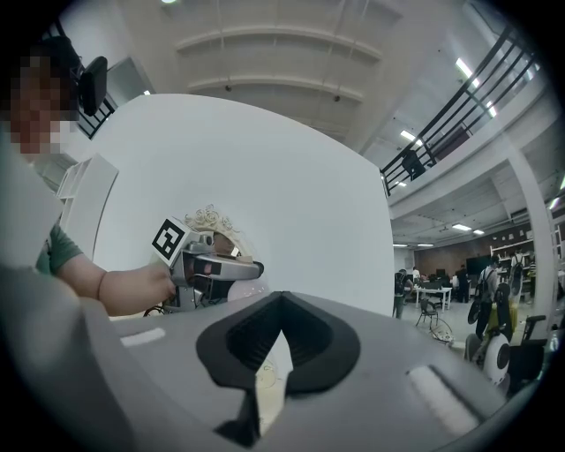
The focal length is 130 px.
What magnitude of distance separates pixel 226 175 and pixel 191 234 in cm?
44.6

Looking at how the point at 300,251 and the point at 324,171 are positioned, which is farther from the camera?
the point at 324,171

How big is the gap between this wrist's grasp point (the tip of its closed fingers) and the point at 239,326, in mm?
48

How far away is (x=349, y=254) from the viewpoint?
53.7cm

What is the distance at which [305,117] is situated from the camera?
3.50 m

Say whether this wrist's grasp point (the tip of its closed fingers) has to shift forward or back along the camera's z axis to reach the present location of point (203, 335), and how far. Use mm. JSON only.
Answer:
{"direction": "back", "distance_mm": 58}

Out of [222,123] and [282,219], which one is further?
[222,123]

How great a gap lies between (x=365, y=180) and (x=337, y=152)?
0.752ft

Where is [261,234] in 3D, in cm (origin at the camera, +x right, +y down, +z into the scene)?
(-7.8, 2.9, 50.5)

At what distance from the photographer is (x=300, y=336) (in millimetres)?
80

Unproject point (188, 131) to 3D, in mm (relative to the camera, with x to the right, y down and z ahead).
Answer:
(-558, -571, 598)

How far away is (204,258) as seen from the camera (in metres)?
0.20

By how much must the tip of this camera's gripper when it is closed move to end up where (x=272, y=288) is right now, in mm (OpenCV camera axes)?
(-29, 170, 353)

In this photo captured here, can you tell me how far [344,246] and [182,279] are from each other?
1.853 ft

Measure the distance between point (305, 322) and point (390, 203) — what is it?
3187mm

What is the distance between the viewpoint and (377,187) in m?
0.67

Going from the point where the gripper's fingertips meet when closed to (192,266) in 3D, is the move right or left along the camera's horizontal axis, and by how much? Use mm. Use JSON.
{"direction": "left", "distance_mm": 141}

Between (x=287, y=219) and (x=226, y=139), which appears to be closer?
(x=287, y=219)

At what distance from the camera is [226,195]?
526mm

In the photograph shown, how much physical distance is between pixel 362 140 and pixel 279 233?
4.55m

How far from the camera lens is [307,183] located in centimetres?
59.8

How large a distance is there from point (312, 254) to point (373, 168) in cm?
69.7

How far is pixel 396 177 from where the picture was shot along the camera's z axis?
7.497 feet

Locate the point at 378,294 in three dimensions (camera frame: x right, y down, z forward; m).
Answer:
(0.452, 0.319, 0.510)

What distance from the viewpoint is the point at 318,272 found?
1.636 feet
